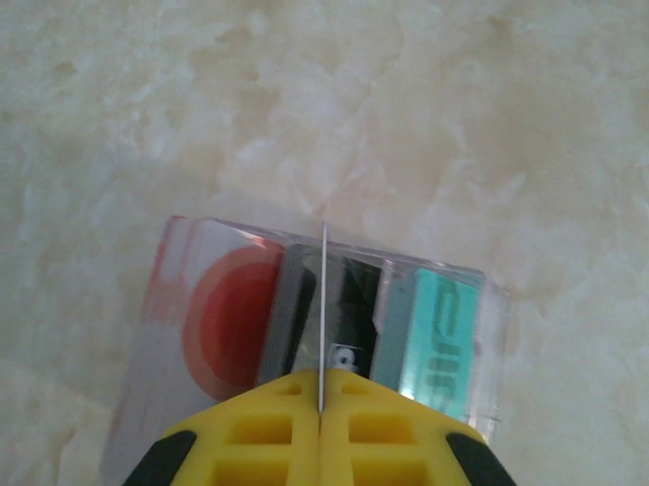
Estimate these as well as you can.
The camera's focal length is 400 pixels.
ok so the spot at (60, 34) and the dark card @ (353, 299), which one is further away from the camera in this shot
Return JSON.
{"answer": "spot at (60, 34)"}

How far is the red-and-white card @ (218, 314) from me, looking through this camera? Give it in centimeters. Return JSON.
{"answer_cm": 12.2}

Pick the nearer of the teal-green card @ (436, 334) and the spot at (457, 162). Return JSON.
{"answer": "teal-green card @ (436, 334)"}

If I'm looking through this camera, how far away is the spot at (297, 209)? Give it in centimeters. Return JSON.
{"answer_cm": 20.1}

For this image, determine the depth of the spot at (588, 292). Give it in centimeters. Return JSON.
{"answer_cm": 16.7}

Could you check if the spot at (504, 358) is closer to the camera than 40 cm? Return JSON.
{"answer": true}

